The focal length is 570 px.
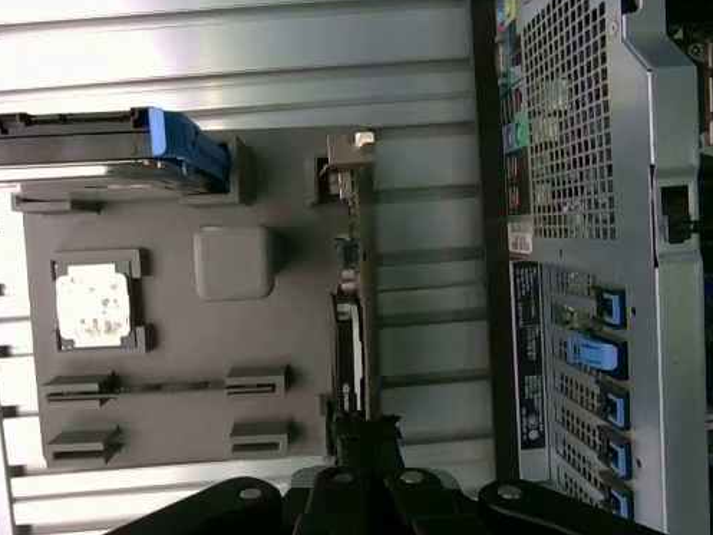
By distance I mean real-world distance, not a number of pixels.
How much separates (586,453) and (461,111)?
0.213m

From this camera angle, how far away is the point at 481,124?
343 mm

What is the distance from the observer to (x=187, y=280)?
0.350m

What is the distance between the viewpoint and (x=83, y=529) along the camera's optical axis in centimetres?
36.8

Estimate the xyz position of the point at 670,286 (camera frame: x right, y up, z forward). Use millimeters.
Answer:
(109, -7, 199)

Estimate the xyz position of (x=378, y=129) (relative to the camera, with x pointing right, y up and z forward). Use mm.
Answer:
(13, 87, 356)

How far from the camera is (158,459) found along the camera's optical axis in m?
0.356

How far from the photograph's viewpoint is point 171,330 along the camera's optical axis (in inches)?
13.81

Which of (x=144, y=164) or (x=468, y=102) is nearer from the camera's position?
(x=144, y=164)

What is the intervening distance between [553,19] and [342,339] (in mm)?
182

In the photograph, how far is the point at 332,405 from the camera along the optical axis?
1.136 ft

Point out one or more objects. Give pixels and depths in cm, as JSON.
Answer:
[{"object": "tray", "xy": [294, 346], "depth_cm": 35.8}, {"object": "gpu", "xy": [352, 289], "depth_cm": 28.9}]

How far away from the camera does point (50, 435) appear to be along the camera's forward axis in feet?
1.149

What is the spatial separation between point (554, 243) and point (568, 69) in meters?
0.081

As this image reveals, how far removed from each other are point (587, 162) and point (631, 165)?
37 mm

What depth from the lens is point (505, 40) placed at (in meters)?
0.325

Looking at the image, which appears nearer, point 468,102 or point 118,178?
point 118,178

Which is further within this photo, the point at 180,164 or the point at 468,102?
the point at 468,102
